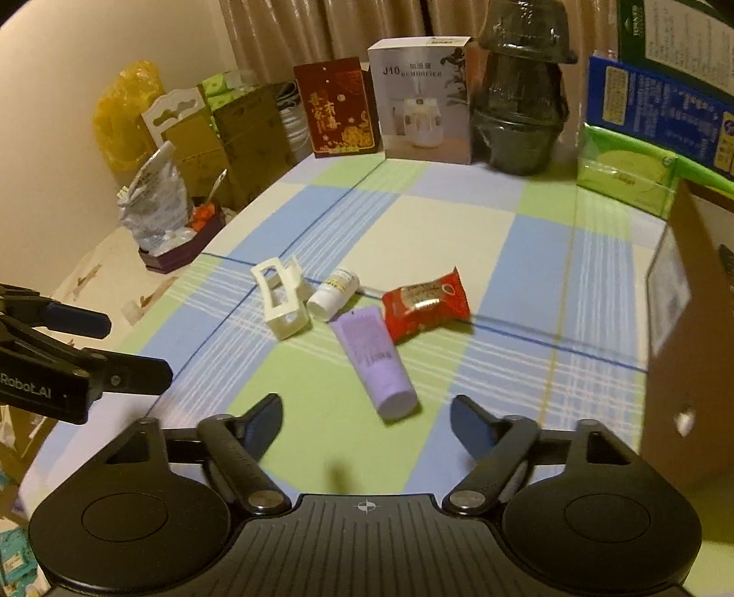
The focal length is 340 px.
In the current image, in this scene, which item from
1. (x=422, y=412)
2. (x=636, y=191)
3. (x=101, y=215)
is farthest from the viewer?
(x=101, y=215)

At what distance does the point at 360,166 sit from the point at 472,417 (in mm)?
450

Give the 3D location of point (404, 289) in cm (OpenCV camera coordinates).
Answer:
(3.1, -2.4, 27.1)

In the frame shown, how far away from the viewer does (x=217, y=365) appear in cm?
27.4

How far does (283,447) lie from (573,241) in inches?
13.09

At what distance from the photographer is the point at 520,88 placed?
0.31m

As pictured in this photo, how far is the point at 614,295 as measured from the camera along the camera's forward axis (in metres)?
0.25

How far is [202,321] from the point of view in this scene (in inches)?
12.41

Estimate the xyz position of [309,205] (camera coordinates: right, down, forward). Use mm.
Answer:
(-71, -147, 422)

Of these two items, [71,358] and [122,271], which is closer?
[71,358]

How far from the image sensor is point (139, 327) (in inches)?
12.88

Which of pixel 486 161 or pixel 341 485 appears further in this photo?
pixel 486 161

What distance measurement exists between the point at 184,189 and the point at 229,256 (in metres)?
0.76

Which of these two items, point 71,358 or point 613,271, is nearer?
point 71,358

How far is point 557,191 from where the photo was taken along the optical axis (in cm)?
36.8

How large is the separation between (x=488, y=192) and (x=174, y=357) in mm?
395

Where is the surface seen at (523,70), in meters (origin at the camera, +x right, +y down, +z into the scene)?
(0.186, -0.292, 0.293)

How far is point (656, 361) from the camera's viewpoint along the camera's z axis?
0.601ft

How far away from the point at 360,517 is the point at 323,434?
17.5 centimetres

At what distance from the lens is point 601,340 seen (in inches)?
8.96

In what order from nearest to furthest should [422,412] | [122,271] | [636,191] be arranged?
1. [422,412]
2. [636,191]
3. [122,271]

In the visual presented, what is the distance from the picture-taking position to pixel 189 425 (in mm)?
236

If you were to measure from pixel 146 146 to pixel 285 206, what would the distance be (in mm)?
1072
